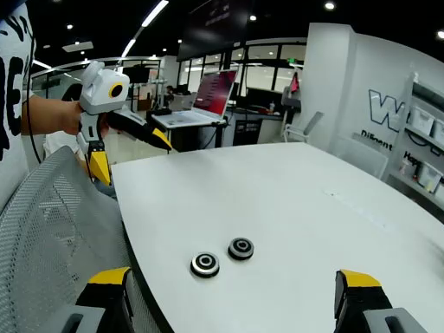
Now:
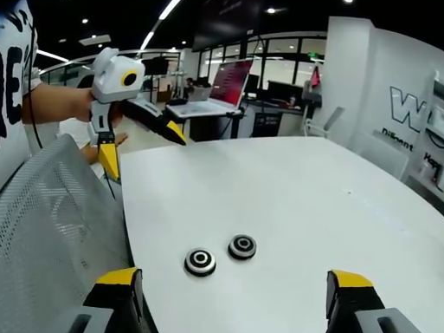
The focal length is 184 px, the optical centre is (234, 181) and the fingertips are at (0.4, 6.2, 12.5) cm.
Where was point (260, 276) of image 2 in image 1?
[260, 275]
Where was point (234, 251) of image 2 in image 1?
[234, 252]
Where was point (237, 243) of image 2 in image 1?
[236, 245]
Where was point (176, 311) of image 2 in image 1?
[188, 312]
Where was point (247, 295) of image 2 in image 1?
[249, 292]
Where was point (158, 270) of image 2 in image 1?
[166, 274]
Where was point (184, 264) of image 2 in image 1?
[190, 267]
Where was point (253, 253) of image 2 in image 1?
[251, 254]
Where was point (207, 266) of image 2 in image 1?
[212, 268]
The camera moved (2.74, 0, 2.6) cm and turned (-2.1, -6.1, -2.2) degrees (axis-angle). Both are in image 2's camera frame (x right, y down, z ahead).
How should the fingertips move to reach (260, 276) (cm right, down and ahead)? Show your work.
In image 1: (260, 275)
Lens distortion: significant, but it mostly cancels in the depth
Without the rotation = (260, 275) rotated by (2.1, 6.1, 2.2) degrees = (276, 270)
Shift in x = 276 − 260 = 16 px
Pixels from centre = 276 − 234 = 42 px
Depth = (focal length × move right − pixels from centre × move ahead) / shift = (184 × 2.74 − 42 × 2.6) / 16 = (504.16 − 109.2) / 16 = 394.96 / 16 = 24.7 cm
Right of the camera ≈ 3.9 cm
Down from the camera ≈ 14.2 cm
Offset = (right, down, depth) − fingertips = (3.9, 14.2, 24.7) − (0.4, 6.2, 12.5) = (3.5, 8.0, 12.2) cm
Would the fingertips close on that exact spot? no
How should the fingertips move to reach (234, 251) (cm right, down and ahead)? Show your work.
In image 1: (234, 252)
Lens distortion: small
Without the rotation = (234, 252) rotated by (2.1, 6.1, 2.2) degrees = (251, 245)
Shift in x = 251 − 234 = 17 px
Pixels from centre = 251 − 234 = 17 px
Depth = (focal length × move right − pixels from centre × move ahead) / shift = (184 × 2.74 − 17 × 2.6) / 17 = (504.16 − 44.2) / 17 = 459.96 / 17 = 27.1 cm
Right of the camera ≈ -0.1 cm
Down from the camera ≈ 10.8 cm
Offset = (right, down, depth) − fingertips = (-0.1, 10.8, 27.1) − (0.4, 6.2, 12.5) = (-0.5, 4.6, 14.6) cm
Would the fingertips close on that exact spot? no
